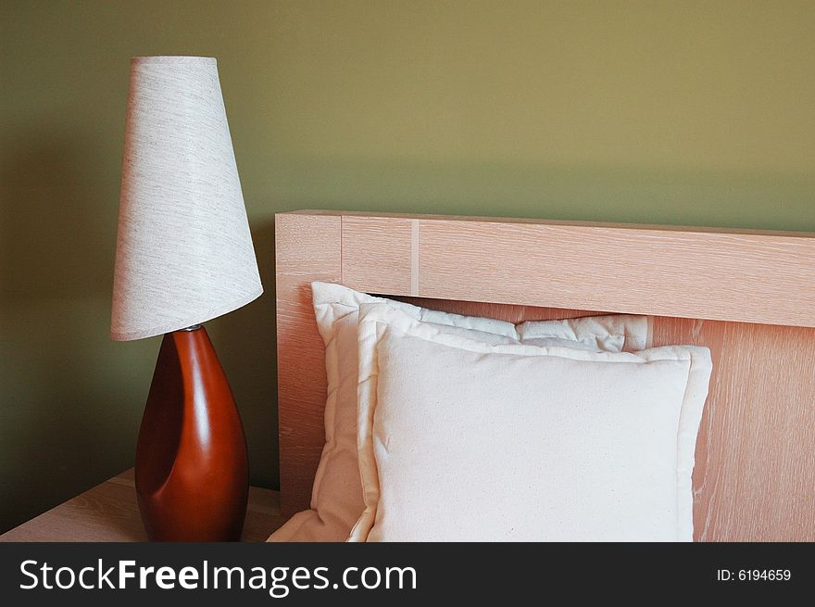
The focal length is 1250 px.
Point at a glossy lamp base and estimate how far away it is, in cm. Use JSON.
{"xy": [191, 448], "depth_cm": 132.2}
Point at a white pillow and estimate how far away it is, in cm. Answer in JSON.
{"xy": [343, 388], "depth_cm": 134.7}
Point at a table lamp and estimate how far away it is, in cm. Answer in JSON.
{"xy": [184, 294], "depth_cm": 127.2}
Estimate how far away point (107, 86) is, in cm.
158.3
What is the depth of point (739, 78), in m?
1.287
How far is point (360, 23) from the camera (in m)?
1.429
